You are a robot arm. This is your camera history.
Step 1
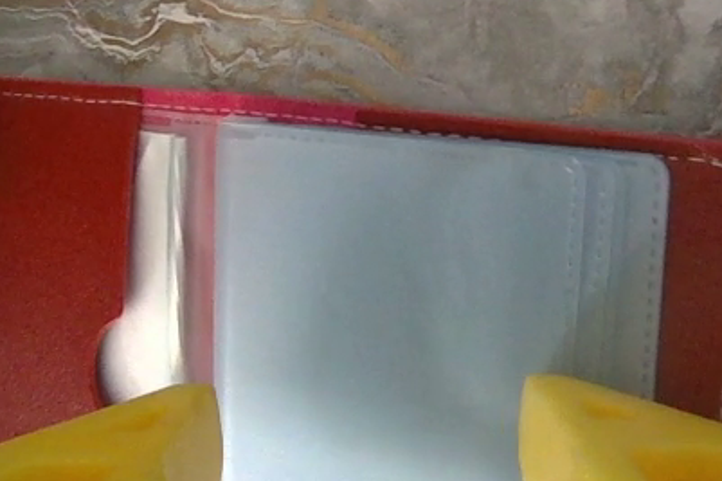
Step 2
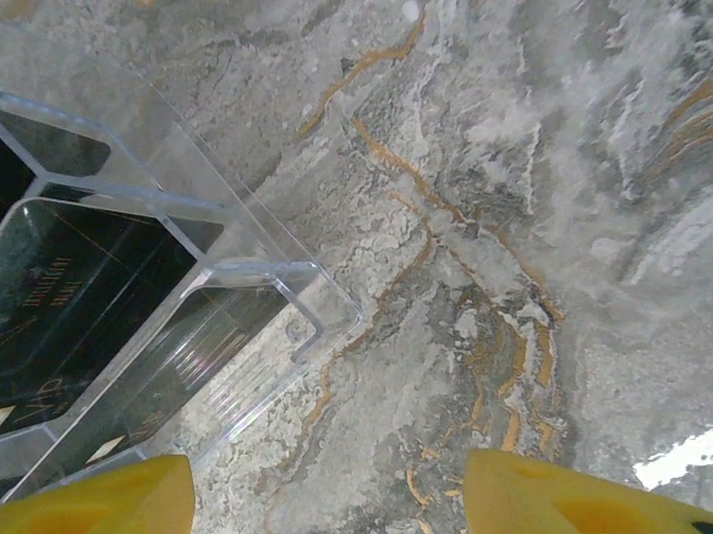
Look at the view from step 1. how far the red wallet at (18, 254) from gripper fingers around 8.2cm
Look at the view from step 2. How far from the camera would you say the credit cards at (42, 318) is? around 10.3cm
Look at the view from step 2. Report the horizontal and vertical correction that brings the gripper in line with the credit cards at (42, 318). left 6.2cm; up 2.3cm
